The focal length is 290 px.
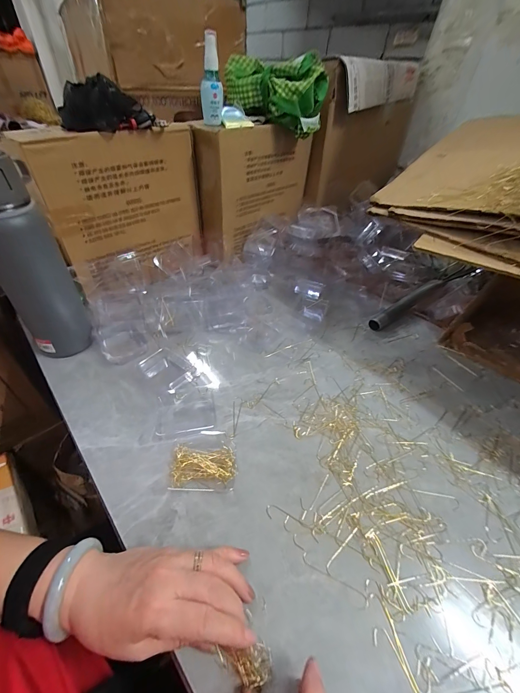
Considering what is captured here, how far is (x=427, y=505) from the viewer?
12.91 inches

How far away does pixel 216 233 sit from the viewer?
0.61 metres

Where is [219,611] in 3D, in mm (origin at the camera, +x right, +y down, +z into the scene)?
(-31, 199, 218)

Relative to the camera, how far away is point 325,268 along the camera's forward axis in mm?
712

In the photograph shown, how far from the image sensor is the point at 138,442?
1.175ft

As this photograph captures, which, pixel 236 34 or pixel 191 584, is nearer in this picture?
pixel 191 584

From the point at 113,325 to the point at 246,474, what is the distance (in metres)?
0.33

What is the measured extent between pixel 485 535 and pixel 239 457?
27.0cm

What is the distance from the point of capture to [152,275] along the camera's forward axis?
59.5 cm

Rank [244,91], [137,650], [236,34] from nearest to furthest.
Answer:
[137,650] < [244,91] < [236,34]

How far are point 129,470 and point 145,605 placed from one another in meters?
0.15

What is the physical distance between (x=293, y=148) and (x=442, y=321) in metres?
0.48

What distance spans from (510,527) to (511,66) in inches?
36.51

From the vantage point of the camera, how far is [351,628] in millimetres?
251

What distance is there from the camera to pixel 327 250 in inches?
26.85

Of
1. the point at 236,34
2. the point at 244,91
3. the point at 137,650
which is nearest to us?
the point at 137,650

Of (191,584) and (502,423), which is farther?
(502,423)

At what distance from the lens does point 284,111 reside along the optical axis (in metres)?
0.55

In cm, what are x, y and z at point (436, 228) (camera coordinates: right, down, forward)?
(23.8, -16.2, 40.0)

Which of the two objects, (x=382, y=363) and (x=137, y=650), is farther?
(x=382, y=363)

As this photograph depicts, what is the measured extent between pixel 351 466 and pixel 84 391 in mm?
378

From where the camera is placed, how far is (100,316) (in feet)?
1.61

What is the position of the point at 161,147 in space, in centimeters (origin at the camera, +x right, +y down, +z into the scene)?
(-17.4, -35.2, 49.7)
